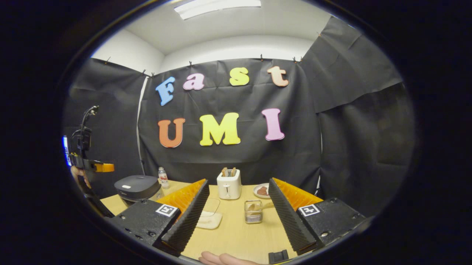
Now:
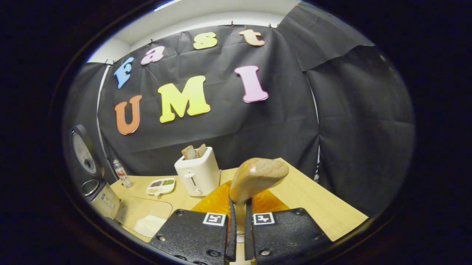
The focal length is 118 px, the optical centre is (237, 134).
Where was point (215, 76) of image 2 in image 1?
[246, 114]
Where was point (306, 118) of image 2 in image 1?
[311, 153]
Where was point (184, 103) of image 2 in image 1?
[220, 133]
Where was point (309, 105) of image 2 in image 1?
[316, 143]
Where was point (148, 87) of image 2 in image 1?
[190, 113]
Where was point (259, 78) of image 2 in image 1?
[280, 120]
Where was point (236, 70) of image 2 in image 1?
[262, 112]
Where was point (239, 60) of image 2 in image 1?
[266, 101]
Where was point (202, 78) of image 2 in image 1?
[236, 115]
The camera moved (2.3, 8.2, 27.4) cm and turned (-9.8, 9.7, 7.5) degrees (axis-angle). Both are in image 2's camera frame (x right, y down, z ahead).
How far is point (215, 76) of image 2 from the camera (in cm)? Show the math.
Same point in image 1: (246, 114)
Lens distortion: too large to triangulate
Depth by eye ≈ 69.9 cm
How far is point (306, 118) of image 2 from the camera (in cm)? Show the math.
Same point in image 1: (311, 153)
Lens distortion: too large to triangulate
Depth by eye ≈ 71.9 cm
